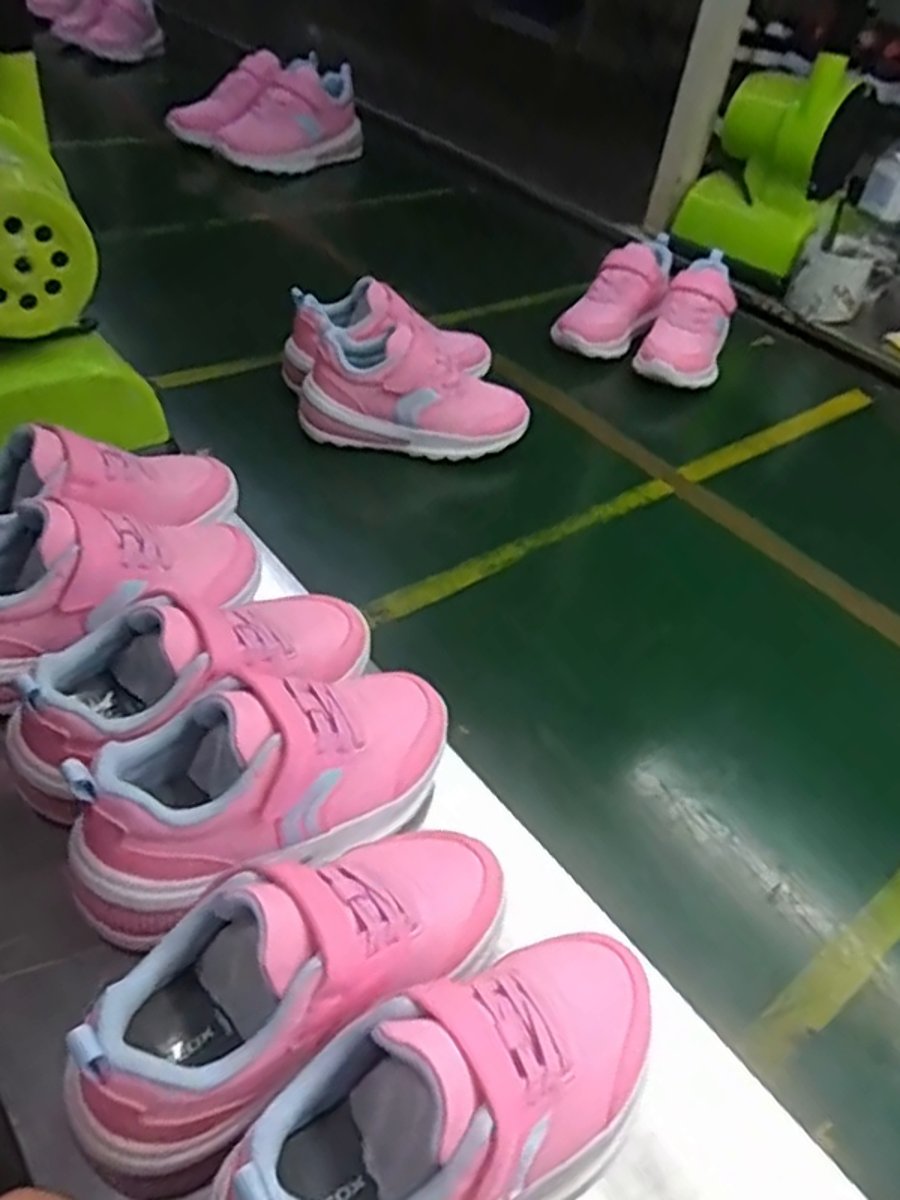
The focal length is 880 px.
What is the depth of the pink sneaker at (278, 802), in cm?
42.3
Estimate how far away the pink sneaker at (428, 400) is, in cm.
76.3
